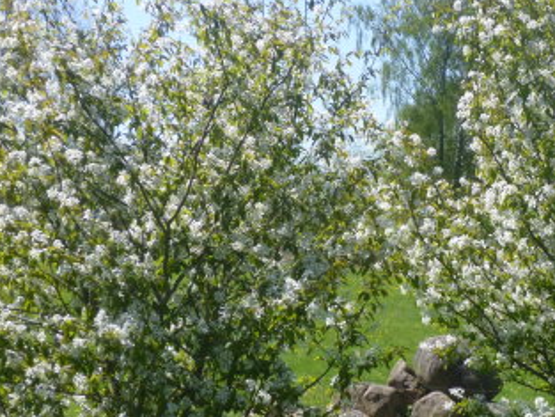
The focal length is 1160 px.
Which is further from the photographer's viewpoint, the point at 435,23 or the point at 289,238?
the point at 435,23

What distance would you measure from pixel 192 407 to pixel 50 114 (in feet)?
5.69

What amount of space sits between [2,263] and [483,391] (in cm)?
954

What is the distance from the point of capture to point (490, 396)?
48.1 ft

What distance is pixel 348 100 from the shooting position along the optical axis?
6916mm

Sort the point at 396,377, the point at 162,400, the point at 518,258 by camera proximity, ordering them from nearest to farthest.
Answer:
1. the point at 162,400
2. the point at 518,258
3. the point at 396,377

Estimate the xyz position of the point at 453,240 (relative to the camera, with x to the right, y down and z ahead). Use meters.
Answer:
(1.12, 0.20, 7.36)

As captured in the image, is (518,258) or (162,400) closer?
(162,400)

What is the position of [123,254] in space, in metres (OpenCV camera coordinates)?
(-0.80, 0.24, 6.04)

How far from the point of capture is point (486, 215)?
7.55 metres

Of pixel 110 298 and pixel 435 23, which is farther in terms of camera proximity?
pixel 435 23

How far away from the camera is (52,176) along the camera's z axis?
20.5ft

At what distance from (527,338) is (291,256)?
1888mm

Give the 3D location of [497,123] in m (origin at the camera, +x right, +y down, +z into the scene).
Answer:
(1.44, -0.56, 7.57)

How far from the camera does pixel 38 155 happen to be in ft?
21.0

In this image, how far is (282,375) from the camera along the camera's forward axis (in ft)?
20.5

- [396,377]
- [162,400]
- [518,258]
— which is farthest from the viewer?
[396,377]

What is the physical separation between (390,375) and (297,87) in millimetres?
9350

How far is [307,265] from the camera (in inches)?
251

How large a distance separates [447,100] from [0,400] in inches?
1417

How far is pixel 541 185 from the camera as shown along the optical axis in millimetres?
7233

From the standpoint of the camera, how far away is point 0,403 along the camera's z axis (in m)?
6.10

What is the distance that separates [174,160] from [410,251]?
199cm
